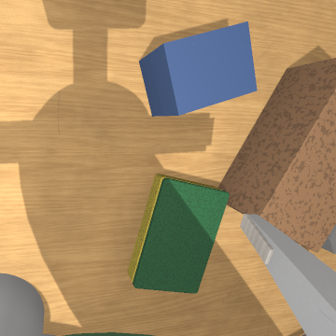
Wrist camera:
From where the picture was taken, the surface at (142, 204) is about 0.235 m away.
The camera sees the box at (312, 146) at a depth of 0.220 m.
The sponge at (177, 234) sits 0.228 m from the camera.
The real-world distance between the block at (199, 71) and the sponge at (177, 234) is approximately 0.136 m.
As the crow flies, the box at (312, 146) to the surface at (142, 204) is 0.144 m.
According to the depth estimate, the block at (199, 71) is 0.178 m from the camera.
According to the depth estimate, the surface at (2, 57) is 0.163 m from the camera.
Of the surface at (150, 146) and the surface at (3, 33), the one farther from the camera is the surface at (150, 146).
